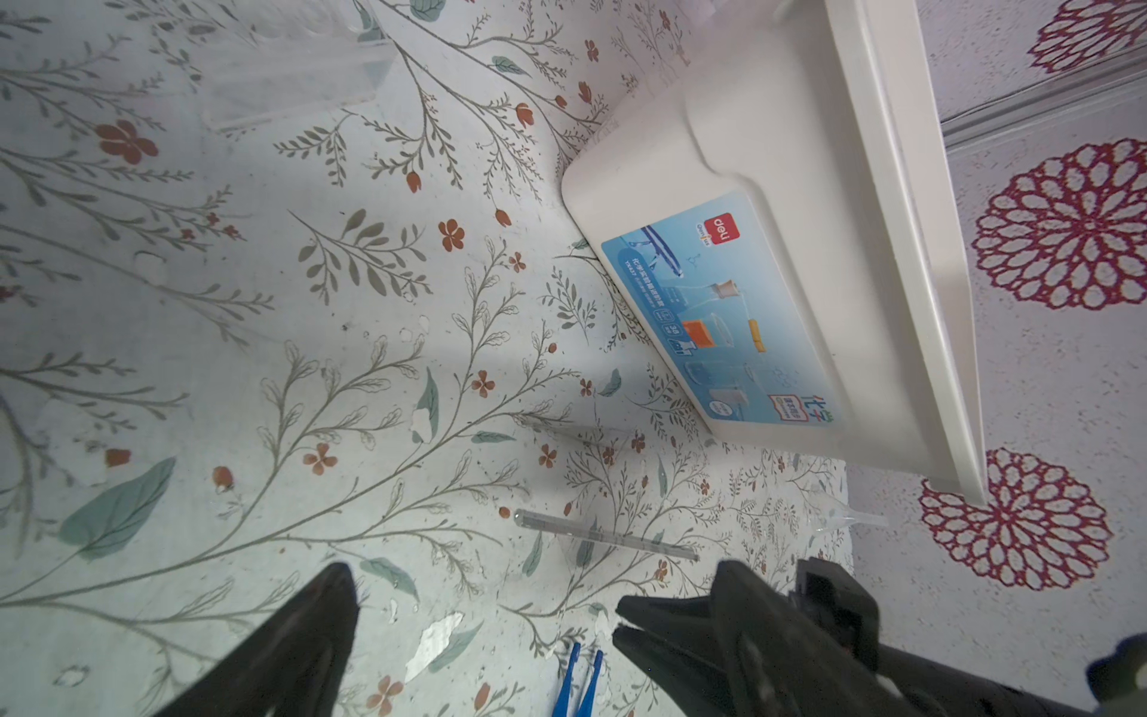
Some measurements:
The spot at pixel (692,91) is 11.0 cm above the table.
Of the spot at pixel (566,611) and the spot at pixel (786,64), the spot at pixel (786,64) is higher.
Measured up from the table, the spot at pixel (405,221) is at 0.0 cm.
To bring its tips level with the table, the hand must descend 11.8 cm.
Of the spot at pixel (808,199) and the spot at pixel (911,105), the spot at pixel (808,199) is lower.
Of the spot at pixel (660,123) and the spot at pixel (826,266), the spot at pixel (826,266) is higher.
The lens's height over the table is 19.5 cm.
